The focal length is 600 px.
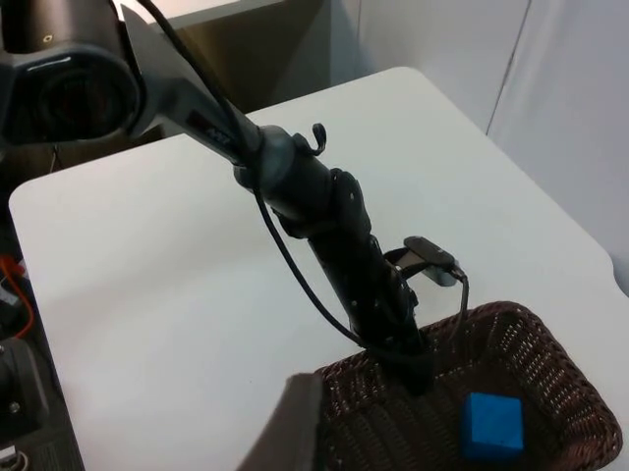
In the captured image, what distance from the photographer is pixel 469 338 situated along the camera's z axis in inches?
26.79

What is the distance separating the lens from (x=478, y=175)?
0.913m

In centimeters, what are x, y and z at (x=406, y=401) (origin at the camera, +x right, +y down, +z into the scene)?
(10.4, 16.7, 66.8)

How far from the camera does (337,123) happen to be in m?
0.975

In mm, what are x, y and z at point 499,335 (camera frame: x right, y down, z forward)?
(215, 96, 694)

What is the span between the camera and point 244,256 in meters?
0.799

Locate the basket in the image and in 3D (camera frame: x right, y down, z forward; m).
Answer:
[550,343], at (0.258, 0.100, 0.656)

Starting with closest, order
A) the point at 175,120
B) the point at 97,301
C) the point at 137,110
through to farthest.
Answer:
the point at 137,110 → the point at 175,120 → the point at 97,301

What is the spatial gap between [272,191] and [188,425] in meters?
0.320

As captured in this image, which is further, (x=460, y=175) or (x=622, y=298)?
(x=460, y=175)

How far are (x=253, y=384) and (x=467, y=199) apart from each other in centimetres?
42.1

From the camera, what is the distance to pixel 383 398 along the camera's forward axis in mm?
666

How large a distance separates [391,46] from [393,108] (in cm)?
16.9

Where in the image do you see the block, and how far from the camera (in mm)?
(491, 425), 596 mm

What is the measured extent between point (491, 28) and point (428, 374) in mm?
522

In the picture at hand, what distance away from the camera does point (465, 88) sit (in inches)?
37.88

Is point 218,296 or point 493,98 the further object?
point 493,98

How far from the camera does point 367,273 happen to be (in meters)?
0.531

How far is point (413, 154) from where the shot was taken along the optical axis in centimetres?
93.7
